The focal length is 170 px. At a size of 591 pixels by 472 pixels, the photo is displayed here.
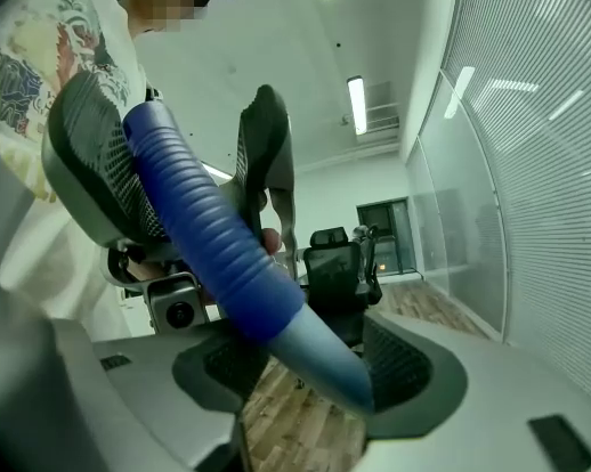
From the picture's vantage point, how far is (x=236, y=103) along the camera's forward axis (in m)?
2.658

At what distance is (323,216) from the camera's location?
14.671 feet

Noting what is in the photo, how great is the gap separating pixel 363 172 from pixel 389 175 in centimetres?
65.9

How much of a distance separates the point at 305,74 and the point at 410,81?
1.719 meters

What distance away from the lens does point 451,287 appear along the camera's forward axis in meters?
1.892

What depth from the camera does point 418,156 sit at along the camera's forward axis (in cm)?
237.1

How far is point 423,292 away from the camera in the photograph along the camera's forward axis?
2.559m

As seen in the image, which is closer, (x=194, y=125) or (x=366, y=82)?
(x=366, y=82)

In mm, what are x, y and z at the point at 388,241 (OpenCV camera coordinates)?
(2398, 149, 4081)

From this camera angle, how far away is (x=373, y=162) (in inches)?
150.32

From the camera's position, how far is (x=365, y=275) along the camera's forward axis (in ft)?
6.308

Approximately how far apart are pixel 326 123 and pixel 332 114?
0.285 meters

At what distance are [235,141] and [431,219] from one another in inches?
175.84

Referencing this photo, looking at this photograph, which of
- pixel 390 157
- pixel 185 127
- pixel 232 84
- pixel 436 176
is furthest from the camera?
pixel 390 157

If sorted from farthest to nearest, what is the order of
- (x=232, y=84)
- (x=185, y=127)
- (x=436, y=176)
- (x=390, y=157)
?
(x=390, y=157)
(x=185, y=127)
(x=232, y=84)
(x=436, y=176)

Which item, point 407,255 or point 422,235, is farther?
point 407,255

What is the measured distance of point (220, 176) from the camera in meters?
3.941

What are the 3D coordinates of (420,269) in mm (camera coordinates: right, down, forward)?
(2921, 829, 3434)

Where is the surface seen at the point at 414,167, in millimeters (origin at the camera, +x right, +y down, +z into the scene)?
(2262, -1322, 2698)

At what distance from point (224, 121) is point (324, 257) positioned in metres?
3.391

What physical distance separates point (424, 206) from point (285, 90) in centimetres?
335.4

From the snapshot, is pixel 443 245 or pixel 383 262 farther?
pixel 383 262

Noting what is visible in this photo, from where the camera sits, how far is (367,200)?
13.114ft
